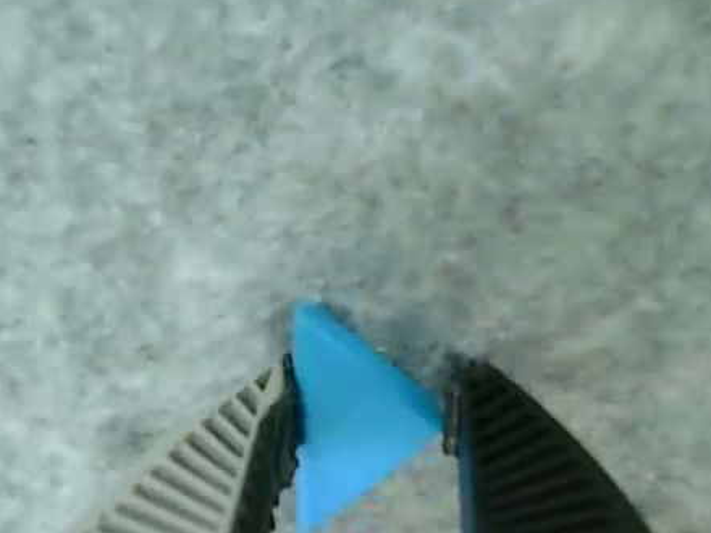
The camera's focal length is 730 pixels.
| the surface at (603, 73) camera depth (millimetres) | 93 |
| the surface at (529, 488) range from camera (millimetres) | 92 |
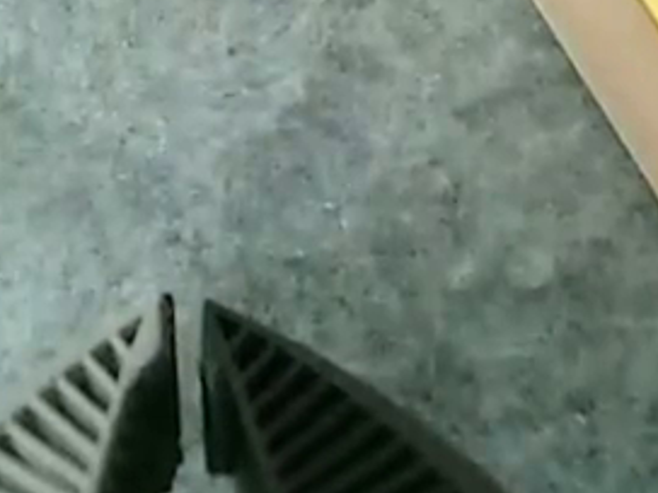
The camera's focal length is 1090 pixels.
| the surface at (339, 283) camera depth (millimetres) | 149 |
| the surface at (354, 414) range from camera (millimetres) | 105 |
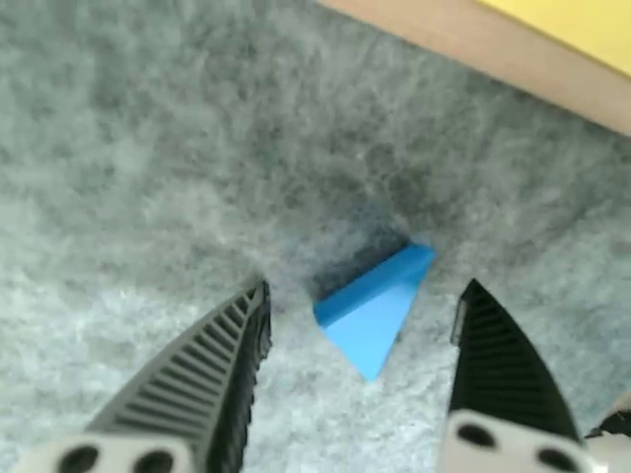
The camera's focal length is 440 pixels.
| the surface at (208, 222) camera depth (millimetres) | 101 |
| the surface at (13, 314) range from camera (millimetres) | 103 |
